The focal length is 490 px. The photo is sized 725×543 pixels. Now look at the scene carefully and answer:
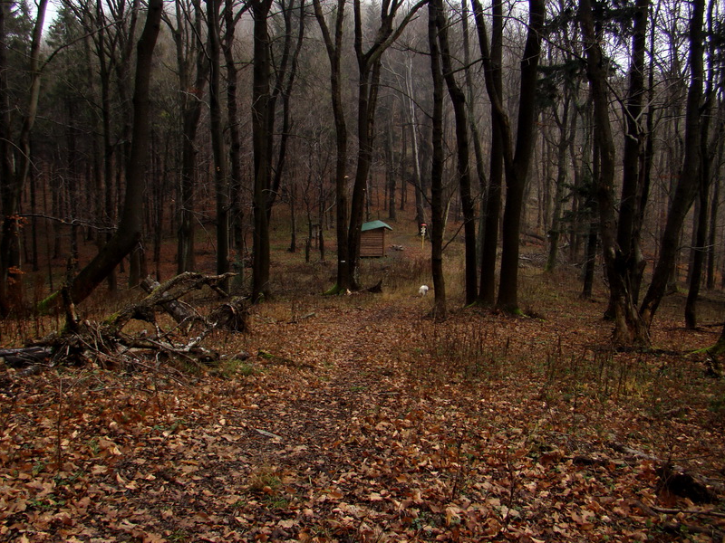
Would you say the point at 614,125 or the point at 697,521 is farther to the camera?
the point at 614,125

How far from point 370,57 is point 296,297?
7541mm

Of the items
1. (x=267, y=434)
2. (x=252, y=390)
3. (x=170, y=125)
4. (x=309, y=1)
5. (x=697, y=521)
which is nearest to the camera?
(x=697, y=521)

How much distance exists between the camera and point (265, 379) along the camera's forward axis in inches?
264

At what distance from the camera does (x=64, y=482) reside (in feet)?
11.6

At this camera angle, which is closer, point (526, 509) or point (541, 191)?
point (526, 509)

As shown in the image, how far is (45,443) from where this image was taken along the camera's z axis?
157 inches

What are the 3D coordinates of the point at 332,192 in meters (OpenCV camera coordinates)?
(-1.83, -4.79, 29.37)

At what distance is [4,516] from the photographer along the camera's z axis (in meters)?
3.03

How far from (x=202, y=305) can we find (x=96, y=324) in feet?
24.3

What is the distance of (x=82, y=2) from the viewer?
1561 cm

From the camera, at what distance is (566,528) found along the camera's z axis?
11.4 feet

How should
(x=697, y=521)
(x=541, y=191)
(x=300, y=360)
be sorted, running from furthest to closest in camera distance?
(x=541, y=191) → (x=300, y=360) → (x=697, y=521)

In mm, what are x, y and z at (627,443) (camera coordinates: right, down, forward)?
(2587, 1684, 4719)

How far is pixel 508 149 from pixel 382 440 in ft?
28.3

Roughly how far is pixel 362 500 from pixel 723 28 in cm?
1402

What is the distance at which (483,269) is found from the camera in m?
12.3

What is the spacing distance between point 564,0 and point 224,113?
37.4 ft

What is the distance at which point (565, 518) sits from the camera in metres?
3.58

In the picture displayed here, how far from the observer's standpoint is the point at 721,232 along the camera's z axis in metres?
37.1

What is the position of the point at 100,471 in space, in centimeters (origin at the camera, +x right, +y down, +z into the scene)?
(-204, 155, 379)

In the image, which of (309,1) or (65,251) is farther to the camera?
(65,251)

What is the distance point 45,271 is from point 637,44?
29.6 meters
